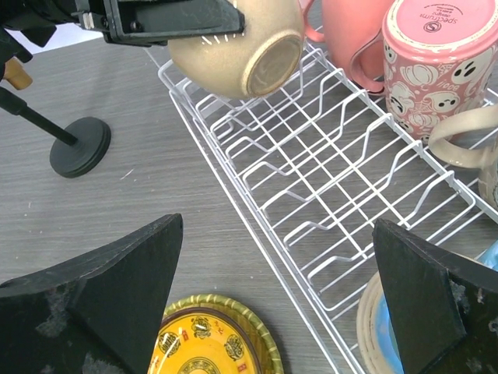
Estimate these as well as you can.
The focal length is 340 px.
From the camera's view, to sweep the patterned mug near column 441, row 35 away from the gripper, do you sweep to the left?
no
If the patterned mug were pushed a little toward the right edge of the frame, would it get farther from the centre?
yes
